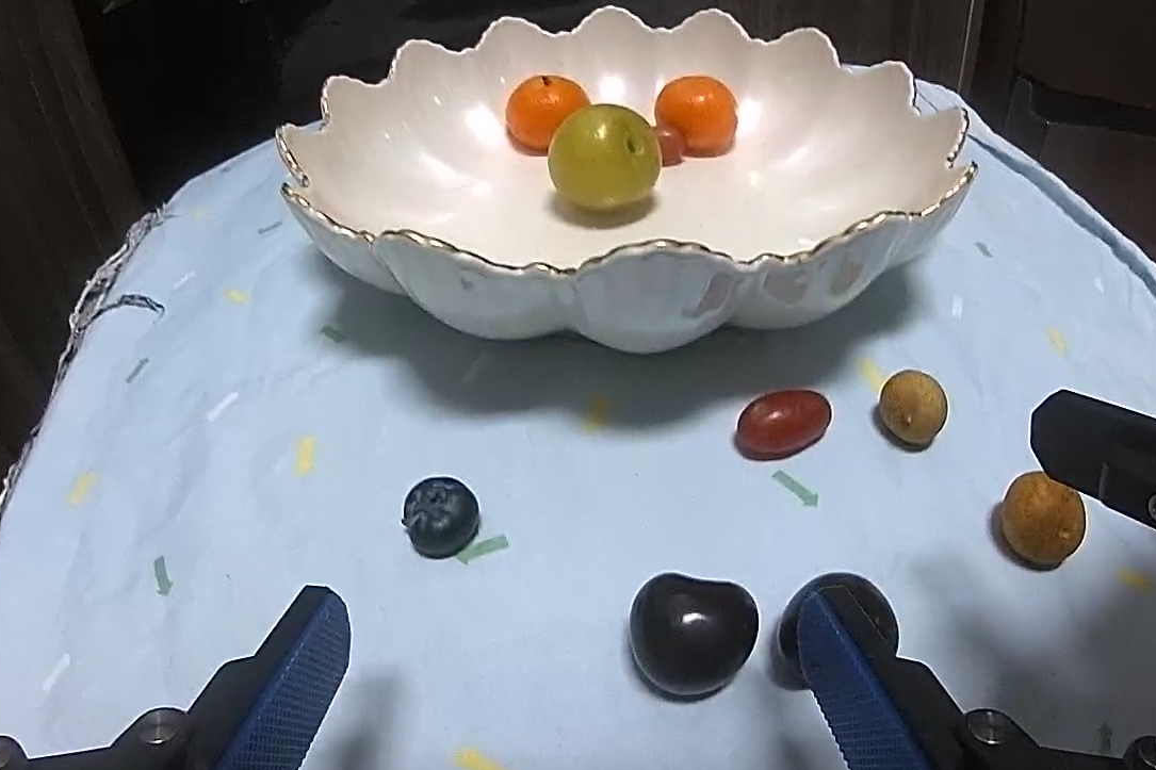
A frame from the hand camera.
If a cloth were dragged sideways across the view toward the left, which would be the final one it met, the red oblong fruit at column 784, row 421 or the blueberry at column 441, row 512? the blueberry
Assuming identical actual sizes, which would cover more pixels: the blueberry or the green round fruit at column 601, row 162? the blueberry
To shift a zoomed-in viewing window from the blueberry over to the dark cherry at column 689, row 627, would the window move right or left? right
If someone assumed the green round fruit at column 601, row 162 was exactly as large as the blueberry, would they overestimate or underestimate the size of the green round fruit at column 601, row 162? underestimate
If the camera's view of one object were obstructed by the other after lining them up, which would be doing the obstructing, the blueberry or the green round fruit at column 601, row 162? the blueberry
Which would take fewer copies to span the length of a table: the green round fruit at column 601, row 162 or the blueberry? the green round fruit
